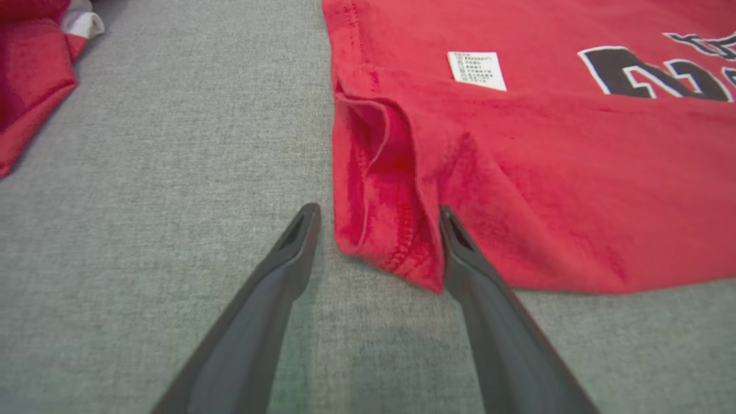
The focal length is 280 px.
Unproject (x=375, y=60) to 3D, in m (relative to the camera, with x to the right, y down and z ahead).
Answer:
(0.004, -0.068, 0.140)

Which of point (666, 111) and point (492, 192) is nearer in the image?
point (492, 192)

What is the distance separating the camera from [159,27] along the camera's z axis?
0.160 metres

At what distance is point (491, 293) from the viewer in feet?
0.229

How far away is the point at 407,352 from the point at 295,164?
0.080m

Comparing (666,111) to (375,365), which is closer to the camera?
(375,365)

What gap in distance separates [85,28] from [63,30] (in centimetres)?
1.1

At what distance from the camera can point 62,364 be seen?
3.30 inches

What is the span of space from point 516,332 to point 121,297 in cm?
12.1

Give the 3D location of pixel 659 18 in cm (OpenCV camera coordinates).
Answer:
(19.7, -12.0, 17.5)

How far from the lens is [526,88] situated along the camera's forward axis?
134 millimetres

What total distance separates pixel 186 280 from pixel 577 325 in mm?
133

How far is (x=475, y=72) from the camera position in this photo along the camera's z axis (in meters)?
0.138

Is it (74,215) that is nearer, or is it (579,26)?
(74,215)

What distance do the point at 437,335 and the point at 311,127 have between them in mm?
95

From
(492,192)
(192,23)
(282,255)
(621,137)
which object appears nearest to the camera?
(282,255)

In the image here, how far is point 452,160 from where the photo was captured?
0.347 ft

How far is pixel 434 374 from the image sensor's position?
0.279ft

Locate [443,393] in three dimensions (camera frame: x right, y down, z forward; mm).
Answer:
(23, 60, 83)

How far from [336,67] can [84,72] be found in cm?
13.7

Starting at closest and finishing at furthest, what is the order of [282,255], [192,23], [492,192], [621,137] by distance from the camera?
[282,255] → [492,192] → [621,137] → [192,23]

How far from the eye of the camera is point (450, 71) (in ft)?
0.455

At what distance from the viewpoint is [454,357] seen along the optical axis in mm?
87
